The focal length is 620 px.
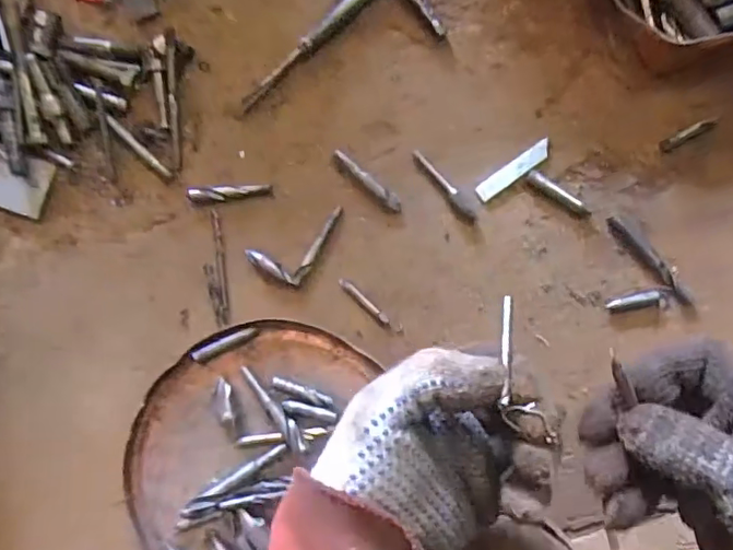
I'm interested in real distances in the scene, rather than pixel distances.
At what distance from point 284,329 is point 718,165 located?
332 mm

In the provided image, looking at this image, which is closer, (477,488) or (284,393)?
(477,488)

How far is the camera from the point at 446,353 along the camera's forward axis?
28.1cm

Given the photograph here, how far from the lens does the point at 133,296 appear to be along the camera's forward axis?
0.451m

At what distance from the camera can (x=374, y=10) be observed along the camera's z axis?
0.438m

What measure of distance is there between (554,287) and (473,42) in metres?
0.185

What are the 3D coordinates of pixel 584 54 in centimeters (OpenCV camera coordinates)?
(15.6, -15.7, 43.4)

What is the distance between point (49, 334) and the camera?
454 mm

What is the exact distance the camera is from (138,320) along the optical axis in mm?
450

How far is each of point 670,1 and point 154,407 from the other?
0.448 metres

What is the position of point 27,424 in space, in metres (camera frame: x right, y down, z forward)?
(-0.241, 0.107, 0.451)

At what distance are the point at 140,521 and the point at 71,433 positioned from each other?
8.0cm

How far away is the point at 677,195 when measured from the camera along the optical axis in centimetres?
43.5

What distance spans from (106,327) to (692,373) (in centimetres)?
38.3

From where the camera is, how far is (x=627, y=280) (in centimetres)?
42.6

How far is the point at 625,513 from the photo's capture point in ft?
1.034

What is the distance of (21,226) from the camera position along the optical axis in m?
0.457

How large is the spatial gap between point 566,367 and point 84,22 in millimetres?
411

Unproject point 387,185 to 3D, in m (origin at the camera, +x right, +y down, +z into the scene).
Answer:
(0.016, -0.064, 0.445)

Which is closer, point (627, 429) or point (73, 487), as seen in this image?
point (627, 429)
